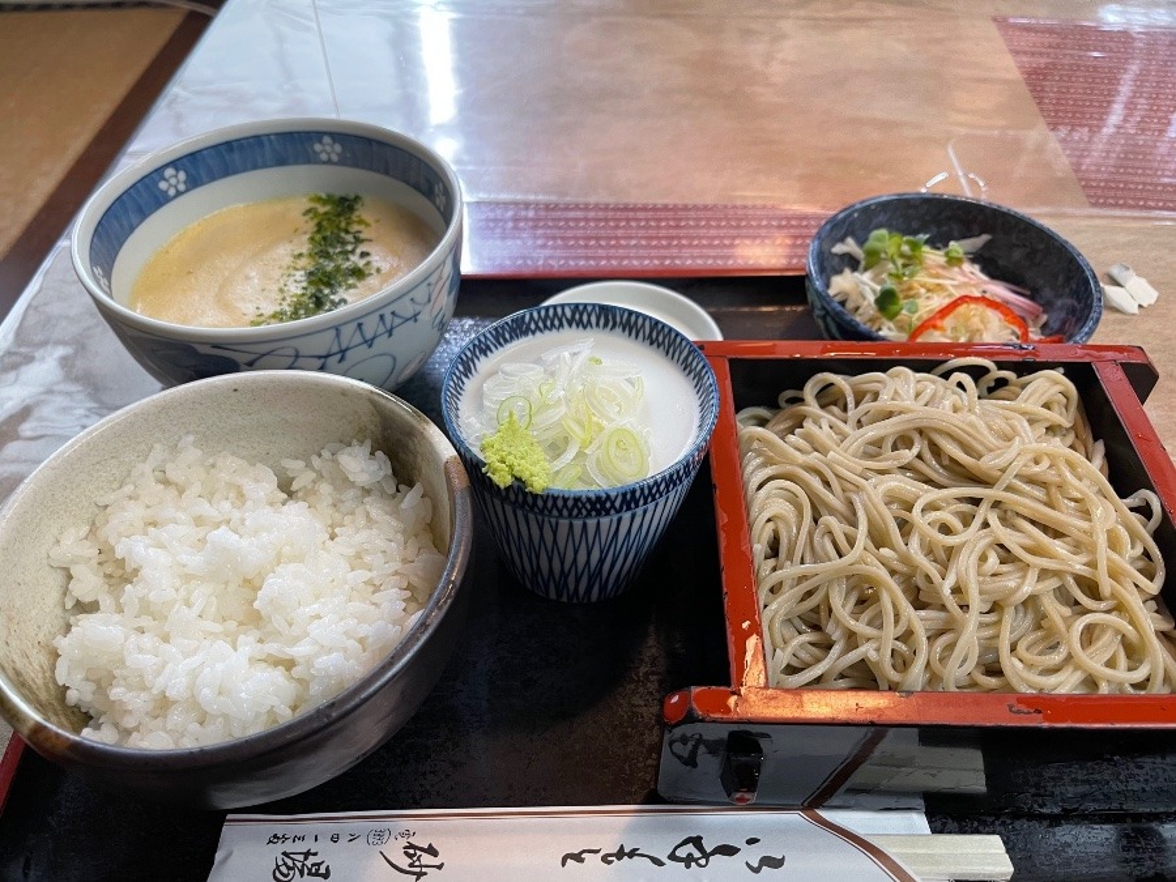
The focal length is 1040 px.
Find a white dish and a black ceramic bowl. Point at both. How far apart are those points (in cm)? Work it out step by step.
White dish: pixel (646, 305), depth ≈ 39.7 cm
Black ceramic bowl: pixel (996, 259), depth ≈ 41.0 cm
Gap in the image plane ≈ 14.0 cm
Depth gap = 41.0 - 39.7 = 1.3 cm
Distance = √(gap in the image plane² + depth gap²) = √(14.0² + 1.3²) = 14.1 cm
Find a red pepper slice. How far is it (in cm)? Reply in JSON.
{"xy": [971, 301], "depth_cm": 37.7}
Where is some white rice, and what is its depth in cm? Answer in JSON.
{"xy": [238, 591], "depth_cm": 27.1}
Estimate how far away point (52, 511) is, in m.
0.27
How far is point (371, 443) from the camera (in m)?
0.29
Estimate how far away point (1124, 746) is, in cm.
25.4
